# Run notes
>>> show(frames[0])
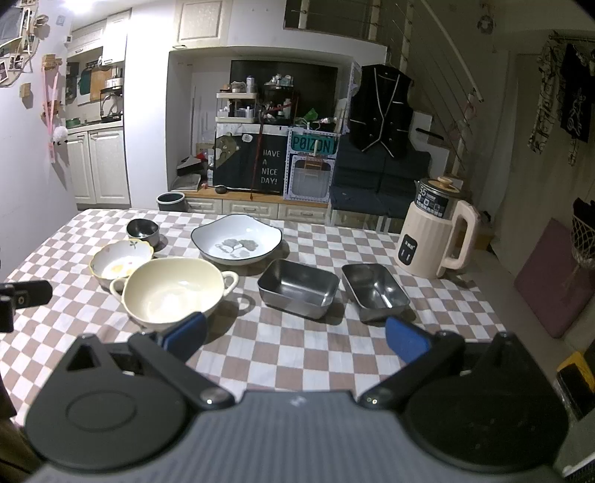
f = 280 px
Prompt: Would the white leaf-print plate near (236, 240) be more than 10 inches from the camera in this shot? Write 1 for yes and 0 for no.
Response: 1

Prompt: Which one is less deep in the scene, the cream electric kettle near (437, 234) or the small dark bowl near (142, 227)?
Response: the cream electric kettle

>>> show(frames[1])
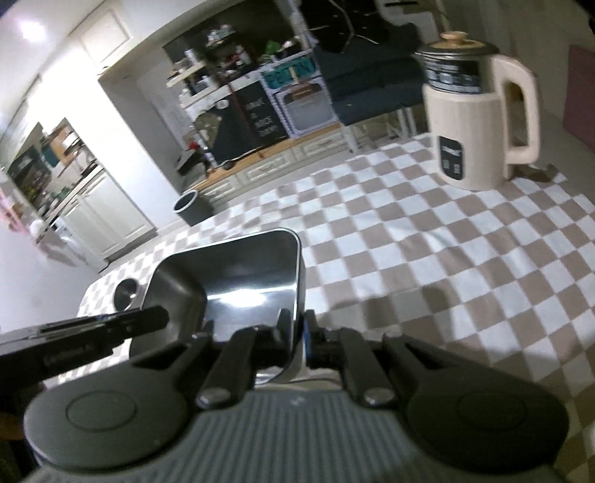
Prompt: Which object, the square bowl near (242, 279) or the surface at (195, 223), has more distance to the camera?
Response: the surface at (195, 223)

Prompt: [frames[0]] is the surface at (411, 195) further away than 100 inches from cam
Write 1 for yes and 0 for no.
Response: 0

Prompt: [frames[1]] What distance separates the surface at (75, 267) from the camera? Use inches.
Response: 41.2 inches

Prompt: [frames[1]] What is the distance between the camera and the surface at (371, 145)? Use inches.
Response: 73.7 inches

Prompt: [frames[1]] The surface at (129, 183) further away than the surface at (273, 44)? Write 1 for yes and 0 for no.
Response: 1

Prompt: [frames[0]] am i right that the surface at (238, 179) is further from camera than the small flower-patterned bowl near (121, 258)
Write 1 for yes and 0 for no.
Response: 1

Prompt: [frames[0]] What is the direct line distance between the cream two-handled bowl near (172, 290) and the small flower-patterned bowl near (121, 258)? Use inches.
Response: 7.2 inches

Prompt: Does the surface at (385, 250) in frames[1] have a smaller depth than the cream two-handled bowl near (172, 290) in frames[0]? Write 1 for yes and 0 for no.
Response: 1

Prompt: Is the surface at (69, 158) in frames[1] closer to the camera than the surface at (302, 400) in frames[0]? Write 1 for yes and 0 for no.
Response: 0

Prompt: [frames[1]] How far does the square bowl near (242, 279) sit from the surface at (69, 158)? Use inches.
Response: 121.5 inches

